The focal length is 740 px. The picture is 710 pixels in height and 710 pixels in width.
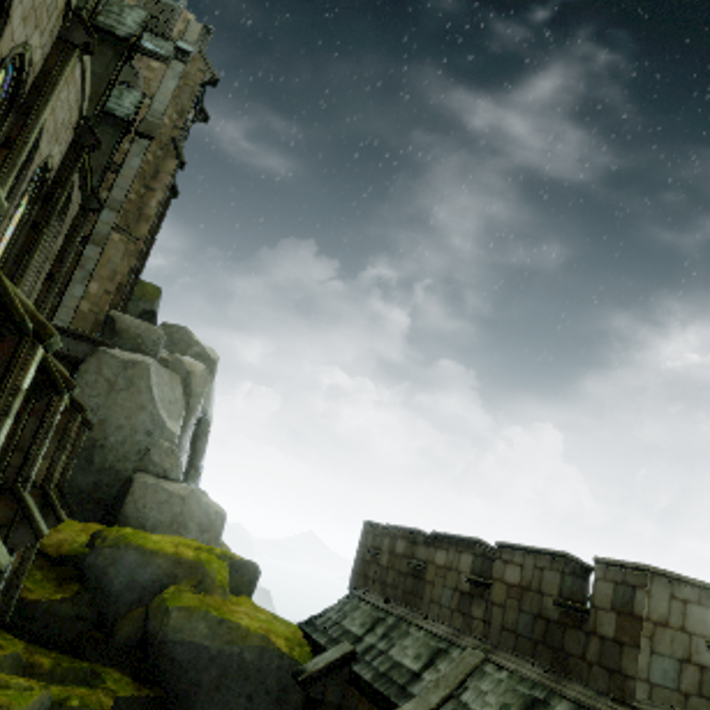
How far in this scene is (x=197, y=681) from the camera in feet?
70.3

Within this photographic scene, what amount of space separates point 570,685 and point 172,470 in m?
19.7

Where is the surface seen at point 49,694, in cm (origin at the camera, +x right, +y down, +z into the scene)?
(-628, 675, 1704)

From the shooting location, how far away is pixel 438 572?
1911cm

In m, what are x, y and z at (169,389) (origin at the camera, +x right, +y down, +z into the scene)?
(-7.81, 1.12, 32.41)

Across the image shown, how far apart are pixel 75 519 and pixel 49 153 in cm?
1412

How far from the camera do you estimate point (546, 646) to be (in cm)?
1399

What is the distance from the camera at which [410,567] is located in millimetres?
20893

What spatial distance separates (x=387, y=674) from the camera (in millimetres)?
17617

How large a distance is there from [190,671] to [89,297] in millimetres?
15793

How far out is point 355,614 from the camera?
22.3m

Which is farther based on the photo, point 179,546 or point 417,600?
point 179,546

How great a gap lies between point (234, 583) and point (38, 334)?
1669 centimetres

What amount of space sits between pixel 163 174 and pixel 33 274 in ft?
30.6

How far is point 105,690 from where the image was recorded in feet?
64.5

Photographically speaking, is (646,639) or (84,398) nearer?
(646,639)

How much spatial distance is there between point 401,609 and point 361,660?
1798mm

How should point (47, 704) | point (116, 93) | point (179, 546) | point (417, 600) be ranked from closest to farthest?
point (47, 704)
point (417, 600)
point (179, 546)
point (116, 93)

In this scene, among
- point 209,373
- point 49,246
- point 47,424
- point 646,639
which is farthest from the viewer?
point 209,373

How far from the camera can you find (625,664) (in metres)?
11.9

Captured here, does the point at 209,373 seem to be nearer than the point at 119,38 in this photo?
No

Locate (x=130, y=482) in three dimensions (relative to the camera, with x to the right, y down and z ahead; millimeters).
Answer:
(-8173, 4290, 28642)

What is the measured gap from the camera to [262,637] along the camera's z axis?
21637mm
